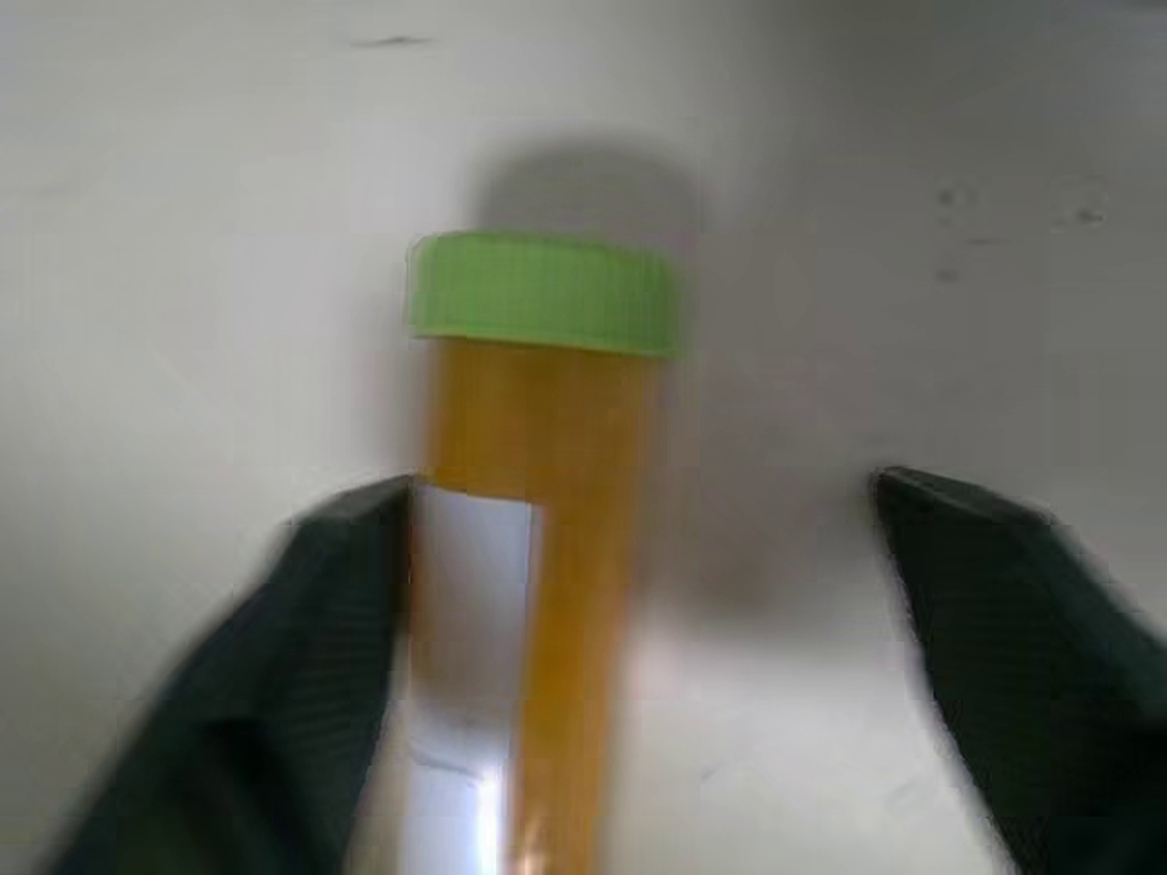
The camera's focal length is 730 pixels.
Any idea how wide the green cap is? (in centimetres) A rough figure will do. Use a full sentence. The real width of the green cap is roughly 1 cm.
how far away is the green cap from the camera in this shot
(in centimetres) A rough figure will do. Use a full sentence. Along the camera's viewing axis, the green cap is 8 cm out.
What would the green cap measure tip to tip? (in centimetres) A rough figure will do. Use a full sentence. End to end, the green cap spans about 3 cm.
